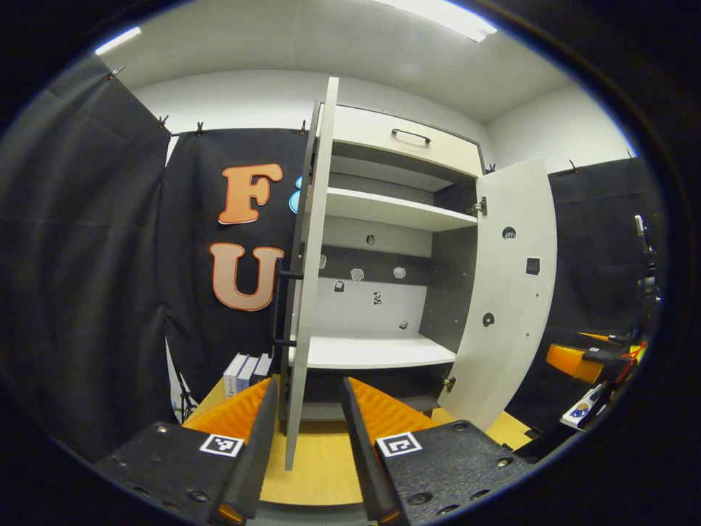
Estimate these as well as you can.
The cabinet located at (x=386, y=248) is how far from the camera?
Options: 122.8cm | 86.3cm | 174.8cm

86.3cm

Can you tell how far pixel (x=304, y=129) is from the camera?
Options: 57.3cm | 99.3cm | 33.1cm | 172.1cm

99.3cm

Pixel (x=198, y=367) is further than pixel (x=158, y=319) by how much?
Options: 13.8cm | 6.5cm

13.8cm

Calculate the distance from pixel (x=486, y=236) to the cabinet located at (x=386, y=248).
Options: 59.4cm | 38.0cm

38.0cm

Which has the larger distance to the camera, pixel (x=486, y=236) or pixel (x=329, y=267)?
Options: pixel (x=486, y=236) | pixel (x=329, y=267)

pixel (x=329, y=267)

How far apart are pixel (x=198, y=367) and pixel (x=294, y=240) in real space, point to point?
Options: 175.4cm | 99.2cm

99.2cm

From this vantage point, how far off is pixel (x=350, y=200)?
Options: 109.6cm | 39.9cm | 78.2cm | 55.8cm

55.8cm

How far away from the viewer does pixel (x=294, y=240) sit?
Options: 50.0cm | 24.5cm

50.0cm

